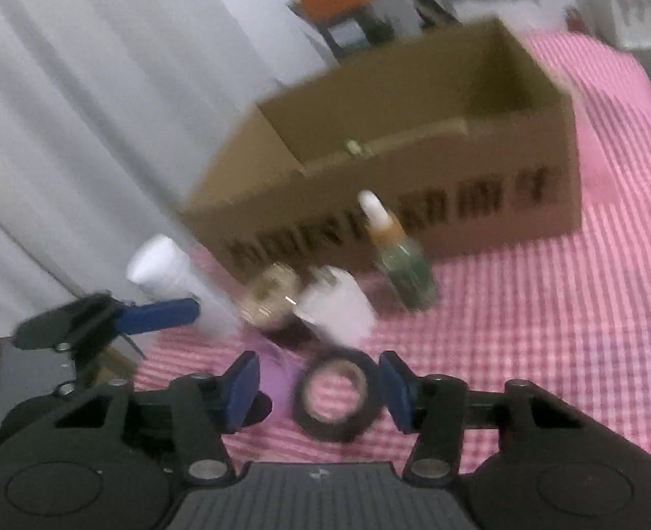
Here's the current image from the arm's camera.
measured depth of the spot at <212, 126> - 140.5 centimeters
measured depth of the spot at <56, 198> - 92.7 centimeters
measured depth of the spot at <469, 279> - 25.6 centimeters
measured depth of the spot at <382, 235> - 22.1 centimeters
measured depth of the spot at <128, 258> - 114.4 centimeters
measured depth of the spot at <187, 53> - 128.6 centimeters
